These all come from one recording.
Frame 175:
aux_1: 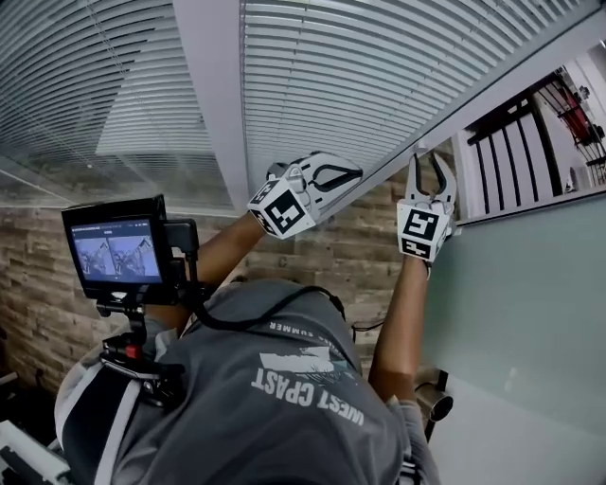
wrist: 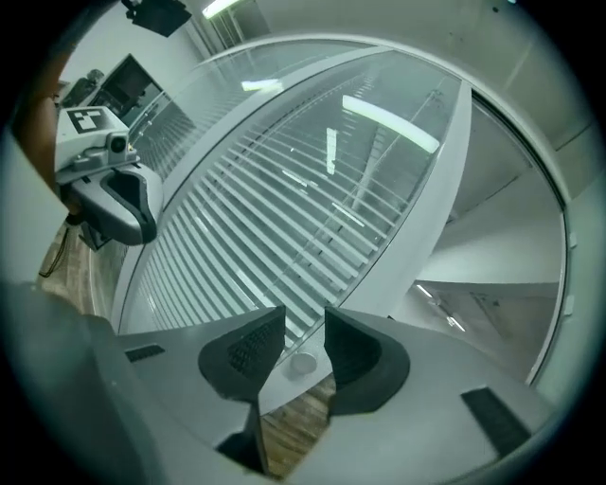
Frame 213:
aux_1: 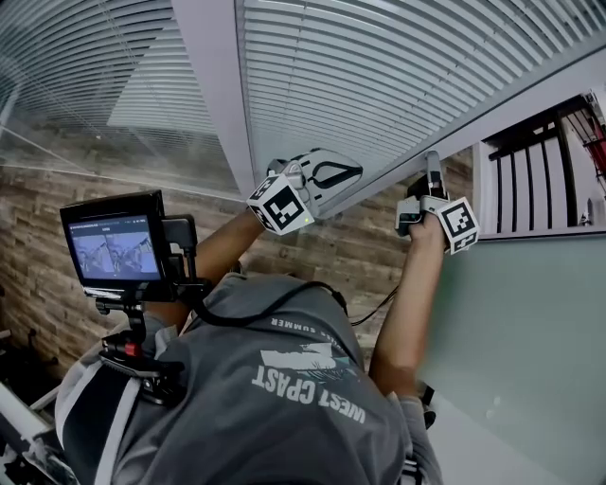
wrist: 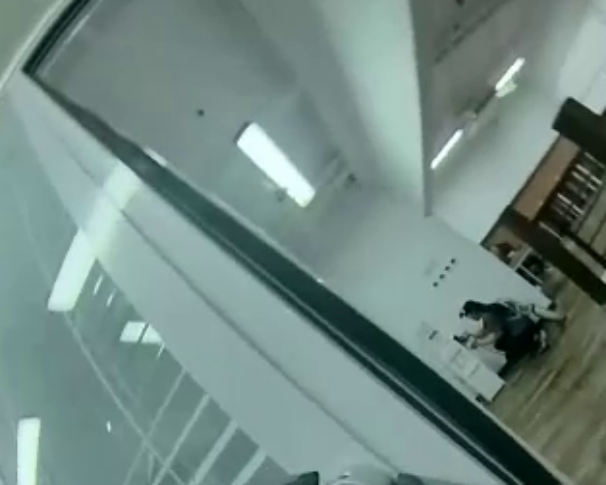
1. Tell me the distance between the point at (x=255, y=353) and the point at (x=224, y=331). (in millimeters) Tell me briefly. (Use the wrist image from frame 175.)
28 mm or so.
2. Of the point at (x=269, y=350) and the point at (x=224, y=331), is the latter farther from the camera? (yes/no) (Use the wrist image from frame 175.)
No
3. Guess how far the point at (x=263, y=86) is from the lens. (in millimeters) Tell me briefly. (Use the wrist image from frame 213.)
About 3072 mm.
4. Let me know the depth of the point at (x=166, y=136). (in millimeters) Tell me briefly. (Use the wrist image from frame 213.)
It's roughly 2922 mm from the lens.
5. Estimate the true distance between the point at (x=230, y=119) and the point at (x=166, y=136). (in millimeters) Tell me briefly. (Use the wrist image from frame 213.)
Looks like 760 mm.
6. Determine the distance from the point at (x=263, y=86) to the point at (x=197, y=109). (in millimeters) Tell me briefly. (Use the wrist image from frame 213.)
Straight line: 677 mm.
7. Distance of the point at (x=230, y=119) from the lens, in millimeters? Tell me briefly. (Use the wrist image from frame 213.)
3388 mm from the camera.
